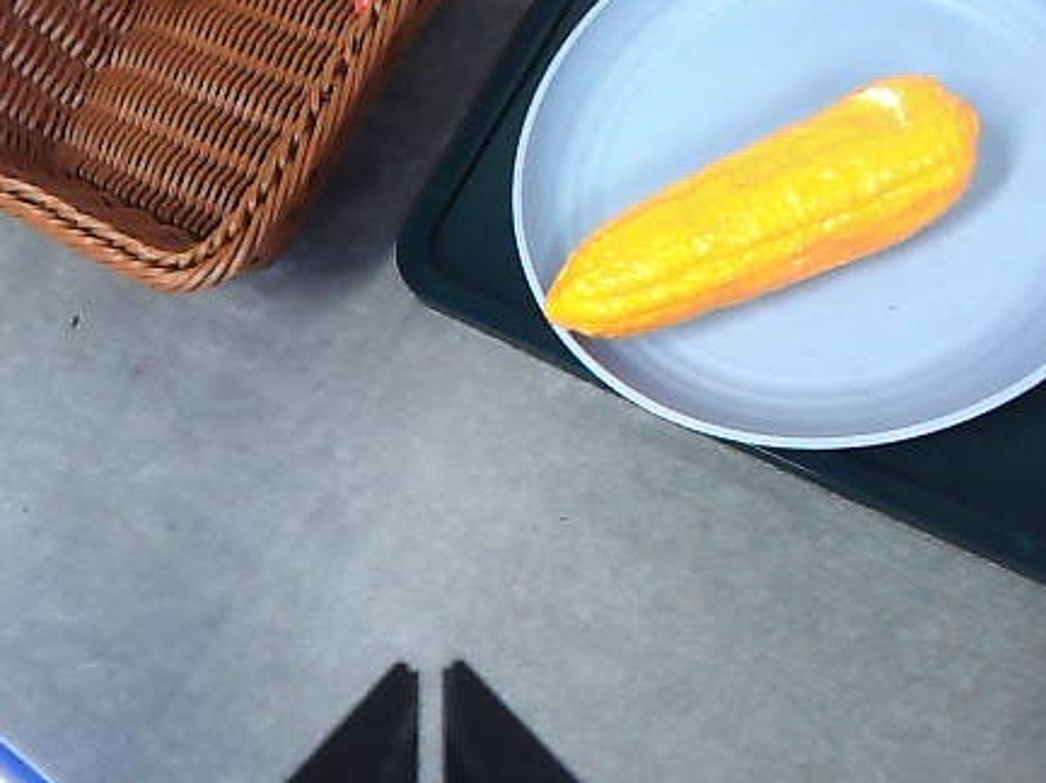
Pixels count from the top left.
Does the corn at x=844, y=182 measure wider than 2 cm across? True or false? True
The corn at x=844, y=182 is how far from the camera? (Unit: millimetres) 321 mm
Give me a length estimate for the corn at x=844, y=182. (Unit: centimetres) 13.4 cm
